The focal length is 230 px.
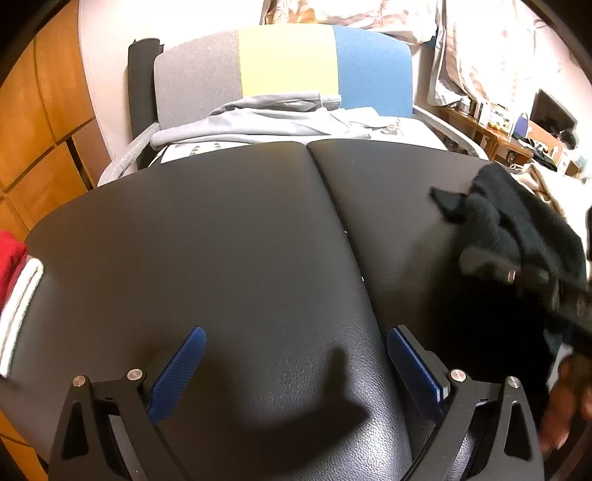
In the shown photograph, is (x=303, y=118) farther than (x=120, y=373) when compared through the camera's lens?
Yes

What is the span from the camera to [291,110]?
67.5cm

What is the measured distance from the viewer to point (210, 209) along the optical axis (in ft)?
0.943

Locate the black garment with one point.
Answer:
[518,229]

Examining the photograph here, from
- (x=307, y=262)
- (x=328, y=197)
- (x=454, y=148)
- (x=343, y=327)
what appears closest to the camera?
(x=343, y=327)

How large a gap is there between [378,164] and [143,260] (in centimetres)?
39.0

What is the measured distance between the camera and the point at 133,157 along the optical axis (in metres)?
0.543

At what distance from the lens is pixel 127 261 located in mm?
238

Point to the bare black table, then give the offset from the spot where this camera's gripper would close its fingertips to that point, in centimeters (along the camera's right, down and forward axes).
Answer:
[222, 241], offset (-8.3, -5.5, 12.0)

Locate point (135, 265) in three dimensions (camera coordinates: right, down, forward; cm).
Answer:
(-19.8, 0.9, 23.3)

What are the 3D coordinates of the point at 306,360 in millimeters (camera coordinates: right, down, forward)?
(9, 80, 166)

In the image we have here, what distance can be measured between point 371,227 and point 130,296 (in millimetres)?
291

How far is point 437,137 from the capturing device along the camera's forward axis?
68.3 centimetres

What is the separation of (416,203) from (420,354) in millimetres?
261

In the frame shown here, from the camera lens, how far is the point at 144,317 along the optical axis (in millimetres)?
191

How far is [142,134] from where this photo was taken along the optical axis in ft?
2.099

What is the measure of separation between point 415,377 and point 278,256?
0.574 ft

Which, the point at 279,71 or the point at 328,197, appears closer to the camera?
the point at 328,197

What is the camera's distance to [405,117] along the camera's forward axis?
0.804 m
